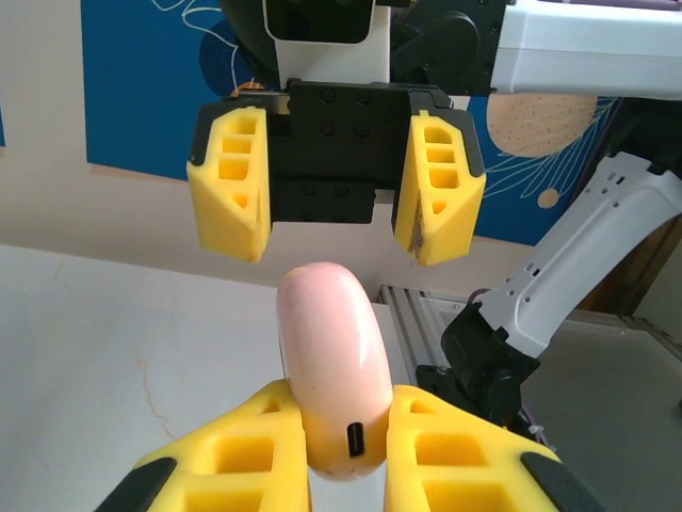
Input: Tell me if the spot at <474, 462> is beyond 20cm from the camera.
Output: nope
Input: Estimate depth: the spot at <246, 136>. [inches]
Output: It's 6.2in away.
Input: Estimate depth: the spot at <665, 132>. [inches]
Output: 13.3in from the camera.
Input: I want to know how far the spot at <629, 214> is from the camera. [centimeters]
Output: The camera is 35.1cm from the spot at <629, 214>.
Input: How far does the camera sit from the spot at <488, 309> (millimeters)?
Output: Roughly 417mm.
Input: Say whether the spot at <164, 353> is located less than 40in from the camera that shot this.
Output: yep
